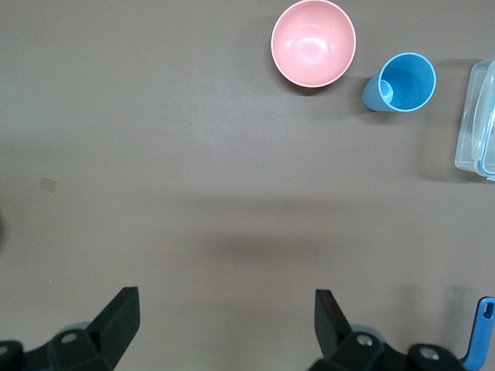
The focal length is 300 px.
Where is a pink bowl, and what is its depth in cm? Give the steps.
Position in the image: (313, 36)
Edge pixels: (271, 43), (355, 43)
Size in pixels = 355 − 271 = 84 px
Real size ≈ 13.5 cm
Distance from the camera = focal length × real size ÷ size in pixels = 300 × 13.5 ÷ 84 = 48.2 cm
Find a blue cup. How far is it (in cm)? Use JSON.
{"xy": [403, 86], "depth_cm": 50.3}
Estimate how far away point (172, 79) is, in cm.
54.1
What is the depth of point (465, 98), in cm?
53.6
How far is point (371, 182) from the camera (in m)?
0.559
